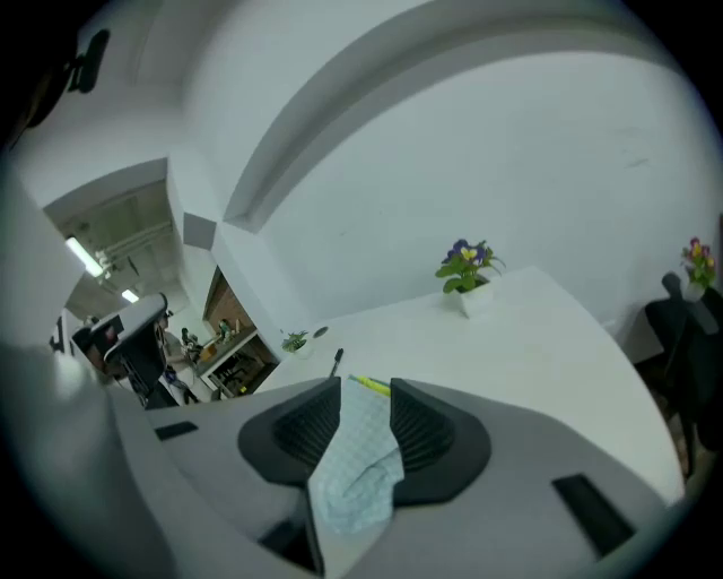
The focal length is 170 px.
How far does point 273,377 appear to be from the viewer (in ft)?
1.56

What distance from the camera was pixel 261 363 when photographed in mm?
2514

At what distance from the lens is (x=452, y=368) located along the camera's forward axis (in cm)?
24.3

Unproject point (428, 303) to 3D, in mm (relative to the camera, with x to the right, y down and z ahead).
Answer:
(176, 36, 457)

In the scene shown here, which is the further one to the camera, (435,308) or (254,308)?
(254,308)

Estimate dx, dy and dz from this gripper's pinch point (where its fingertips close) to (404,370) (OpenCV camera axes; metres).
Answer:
(0.080, 0.093, 0.185)

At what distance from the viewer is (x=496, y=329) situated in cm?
25.7

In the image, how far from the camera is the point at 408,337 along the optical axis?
0.37 meters

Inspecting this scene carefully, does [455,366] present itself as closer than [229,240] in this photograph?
Yes

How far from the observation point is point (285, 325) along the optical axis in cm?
97.7

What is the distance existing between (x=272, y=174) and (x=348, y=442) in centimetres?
101.3

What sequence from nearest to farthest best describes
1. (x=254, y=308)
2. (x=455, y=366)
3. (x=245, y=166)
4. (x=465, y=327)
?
1. (x=455, y=366)
2. (x=465, y=327)
3. (x=245, y=166)
4. (x=254, y=308)

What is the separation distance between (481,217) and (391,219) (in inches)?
11.14

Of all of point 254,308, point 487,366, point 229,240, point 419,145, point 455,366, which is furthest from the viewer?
point 254,308

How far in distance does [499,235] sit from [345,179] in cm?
54.2

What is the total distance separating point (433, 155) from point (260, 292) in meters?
1.04

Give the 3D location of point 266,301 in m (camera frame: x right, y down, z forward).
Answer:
(-0.584, 0.063, 0.922)

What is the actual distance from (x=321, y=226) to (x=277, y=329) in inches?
26.70

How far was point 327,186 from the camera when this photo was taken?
59.3 centimetres

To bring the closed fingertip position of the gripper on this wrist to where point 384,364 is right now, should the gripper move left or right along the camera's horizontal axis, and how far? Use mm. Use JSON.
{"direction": "right", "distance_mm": 46}

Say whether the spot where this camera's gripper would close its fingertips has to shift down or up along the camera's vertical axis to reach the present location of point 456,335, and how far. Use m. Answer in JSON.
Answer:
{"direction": "down", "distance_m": 0.033}

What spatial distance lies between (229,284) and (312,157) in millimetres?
1057

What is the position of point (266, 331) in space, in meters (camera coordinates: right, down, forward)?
(-0.706, 0.294, 1.098)

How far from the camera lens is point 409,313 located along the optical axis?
1.510 ft

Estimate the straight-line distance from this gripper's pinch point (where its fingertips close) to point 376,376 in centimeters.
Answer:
23.7

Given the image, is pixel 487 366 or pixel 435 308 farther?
pixel 435 308

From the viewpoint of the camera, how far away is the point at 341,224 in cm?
64.4
